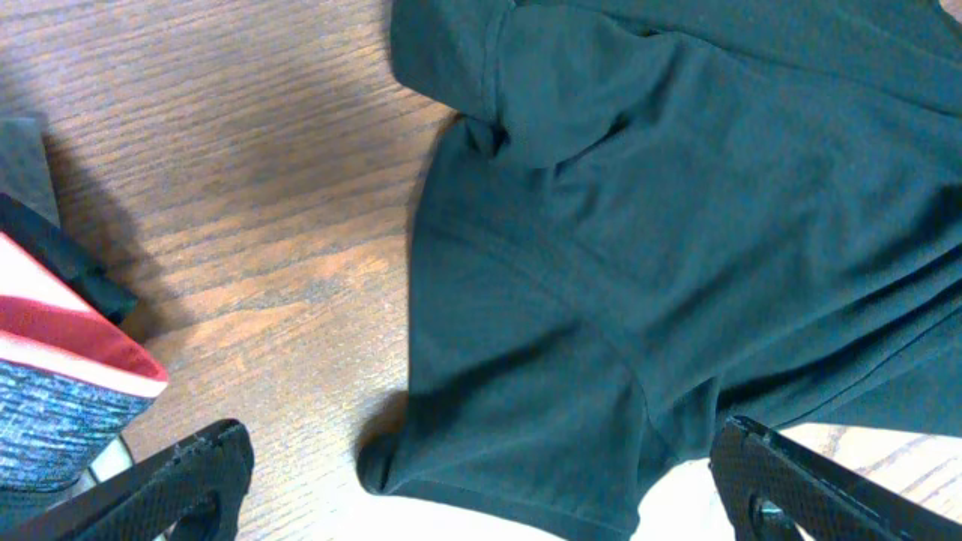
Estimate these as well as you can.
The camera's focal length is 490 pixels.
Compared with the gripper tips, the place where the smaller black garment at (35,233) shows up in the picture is higher.
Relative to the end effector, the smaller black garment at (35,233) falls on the left.
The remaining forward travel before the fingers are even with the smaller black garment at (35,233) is 0.101 metres.
